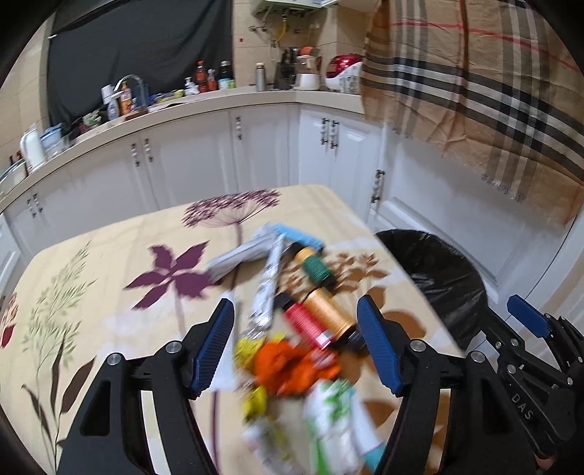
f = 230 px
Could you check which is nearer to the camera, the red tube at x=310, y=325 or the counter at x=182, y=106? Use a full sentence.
Looking at the red tube at x=310, y=325 and the counter at x=182, y=106, what sits nearer the lens is the red tube.
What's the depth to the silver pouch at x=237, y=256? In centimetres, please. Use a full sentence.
The camera is separated from the silver pouch at x=237, y=256 by 23.0 centimetres.
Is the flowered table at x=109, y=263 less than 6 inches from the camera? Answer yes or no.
No
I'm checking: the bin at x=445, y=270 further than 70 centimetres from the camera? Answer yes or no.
No
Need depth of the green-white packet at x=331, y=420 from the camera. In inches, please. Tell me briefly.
The green-white packet at x=331, y=420 sits 4.4 inches from the camera.
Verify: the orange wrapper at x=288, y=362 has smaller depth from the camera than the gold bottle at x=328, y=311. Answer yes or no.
Yes
